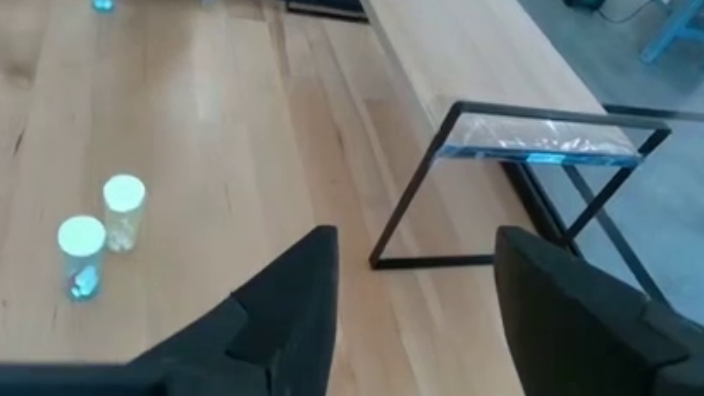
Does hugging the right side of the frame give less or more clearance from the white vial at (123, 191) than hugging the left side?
more
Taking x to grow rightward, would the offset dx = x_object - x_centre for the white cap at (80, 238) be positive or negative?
negative
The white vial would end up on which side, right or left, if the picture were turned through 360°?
left
